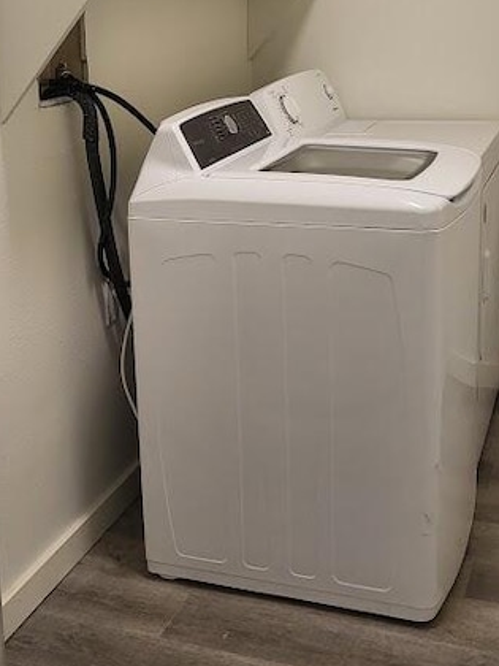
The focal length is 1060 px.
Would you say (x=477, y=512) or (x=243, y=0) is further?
(x=243, y=0)

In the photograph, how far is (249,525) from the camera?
91.7 inches

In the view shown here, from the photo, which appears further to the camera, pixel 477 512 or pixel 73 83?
pixel 477 512

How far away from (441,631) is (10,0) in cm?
151

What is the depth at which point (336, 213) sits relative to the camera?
2049 millimetres

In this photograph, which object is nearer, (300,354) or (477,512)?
(300,354)

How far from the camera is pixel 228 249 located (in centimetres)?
216

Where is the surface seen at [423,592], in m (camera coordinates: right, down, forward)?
(0.35, 0.52, 2.23)

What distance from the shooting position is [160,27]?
2.69 metres

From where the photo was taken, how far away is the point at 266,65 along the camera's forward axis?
3.34 metres

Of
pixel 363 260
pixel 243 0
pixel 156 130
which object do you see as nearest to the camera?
pixel 363 260

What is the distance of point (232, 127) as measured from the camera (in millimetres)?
2467

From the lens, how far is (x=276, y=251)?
212cm

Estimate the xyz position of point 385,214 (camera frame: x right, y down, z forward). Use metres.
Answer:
(0.26, -0.22, 2.01)

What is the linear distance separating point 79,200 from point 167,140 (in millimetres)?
266

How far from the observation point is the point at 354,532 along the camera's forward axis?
2247 mm

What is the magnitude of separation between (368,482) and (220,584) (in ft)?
1.43

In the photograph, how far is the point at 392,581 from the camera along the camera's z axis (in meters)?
2.25

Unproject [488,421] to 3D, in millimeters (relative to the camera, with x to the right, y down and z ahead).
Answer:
(678, 245, 3106)

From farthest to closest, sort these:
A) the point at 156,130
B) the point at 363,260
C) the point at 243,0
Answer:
the point at 243,0, the point at 156,130, the point at 363,260

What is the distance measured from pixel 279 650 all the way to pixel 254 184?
3.06 feet

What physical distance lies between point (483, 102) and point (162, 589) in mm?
1707

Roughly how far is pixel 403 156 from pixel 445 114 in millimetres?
736
